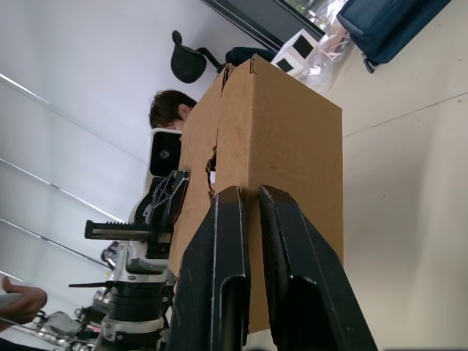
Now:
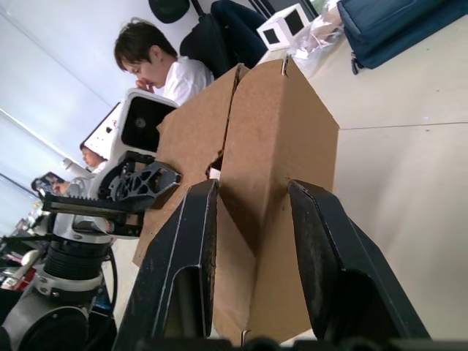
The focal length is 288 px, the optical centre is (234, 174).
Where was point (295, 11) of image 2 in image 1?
[301, 36]
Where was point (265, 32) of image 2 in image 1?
[278, 64]
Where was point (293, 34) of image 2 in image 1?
[304, 57]
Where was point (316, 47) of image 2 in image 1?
[327, 60]
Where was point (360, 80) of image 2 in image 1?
[378, 77]
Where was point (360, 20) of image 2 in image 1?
[361, 21]
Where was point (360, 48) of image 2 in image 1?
[368, 47]
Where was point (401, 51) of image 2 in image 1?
[412, 36]
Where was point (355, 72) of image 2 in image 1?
[371, 71]
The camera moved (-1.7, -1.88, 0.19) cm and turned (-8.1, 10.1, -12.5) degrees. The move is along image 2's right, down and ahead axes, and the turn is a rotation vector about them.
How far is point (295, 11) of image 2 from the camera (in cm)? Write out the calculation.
Same point in image 1: (301, 36)
Lens distortion: small
With the camera's turn undone = (301, 36) rotated by (8.1, -10.1, 12.5) degrees = (286, 2)
Shift in x = 286 - 295 = -9 px, too small to triangulate
Depth ≈ 58.1 cm
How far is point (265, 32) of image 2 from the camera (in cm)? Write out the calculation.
Same point in image 1: (278, 64)
Lens distortion: small
With the camera's turn undone = (278, 64) rotated by (8.1, -10.1, 12.5) degrees = (257, 25)
Shift in x = 257 - 265 = -8 px, too small to triangulate
Depth ≈ 65.7 cm
